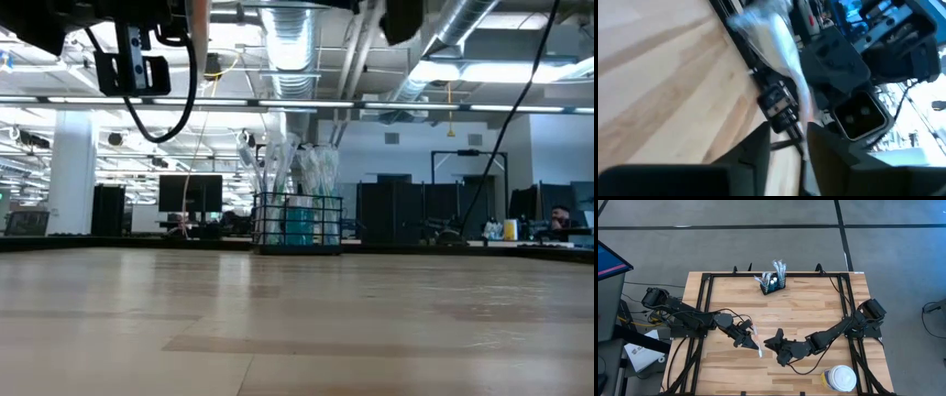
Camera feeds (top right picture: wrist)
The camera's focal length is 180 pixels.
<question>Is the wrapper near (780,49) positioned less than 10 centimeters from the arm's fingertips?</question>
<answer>Yes</answer>
